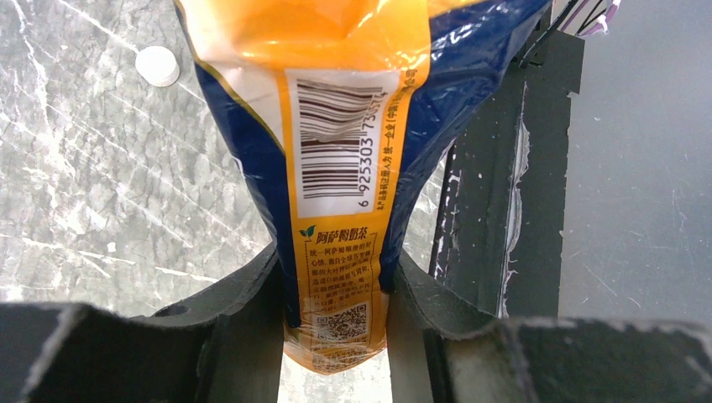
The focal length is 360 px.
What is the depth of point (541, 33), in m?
0.370
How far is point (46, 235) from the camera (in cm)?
27.6
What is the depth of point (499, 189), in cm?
33.5
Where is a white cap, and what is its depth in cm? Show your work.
Position in the image: (156, 66)
Opposite edges: (147, 47), (167, 86)
Span in the image = √((167 - 147)² + (86 - 47)²) = 44 px
Physical span ≈ 3.4 cm
Distance = focal length · physical span / span in the image = 360 · 3.4 / 44 = 27.8 cm
